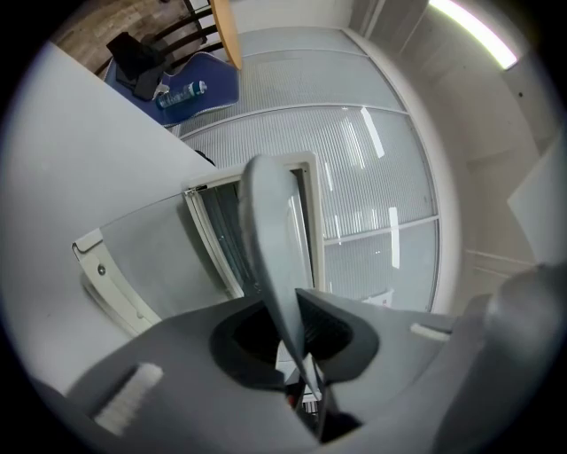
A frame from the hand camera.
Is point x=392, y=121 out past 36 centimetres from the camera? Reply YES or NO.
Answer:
YES
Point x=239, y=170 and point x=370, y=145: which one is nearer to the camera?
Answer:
point x=239, y=170
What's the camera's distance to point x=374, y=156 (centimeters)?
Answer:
84.0
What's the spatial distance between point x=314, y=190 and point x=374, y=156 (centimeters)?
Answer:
98.7
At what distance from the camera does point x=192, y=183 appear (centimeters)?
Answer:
21.2
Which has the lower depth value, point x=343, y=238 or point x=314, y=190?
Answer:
point x=314, y=190
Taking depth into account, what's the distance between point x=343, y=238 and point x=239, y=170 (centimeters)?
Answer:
81.6
